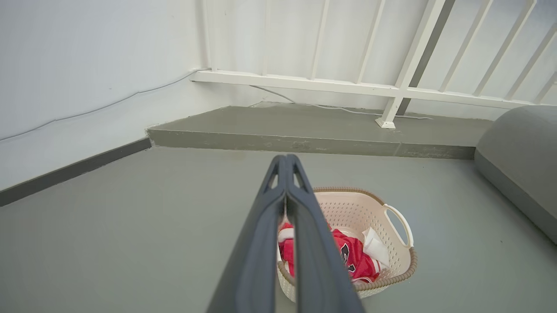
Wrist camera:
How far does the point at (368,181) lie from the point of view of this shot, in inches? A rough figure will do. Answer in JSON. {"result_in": 31}
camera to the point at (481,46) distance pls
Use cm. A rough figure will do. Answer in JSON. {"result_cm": 89}
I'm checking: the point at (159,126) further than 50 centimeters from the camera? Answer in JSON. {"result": true}
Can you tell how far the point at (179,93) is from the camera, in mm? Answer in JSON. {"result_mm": 824}
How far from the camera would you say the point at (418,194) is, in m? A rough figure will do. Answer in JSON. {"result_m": 0.76}
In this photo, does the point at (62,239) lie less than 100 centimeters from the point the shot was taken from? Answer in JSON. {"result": true}
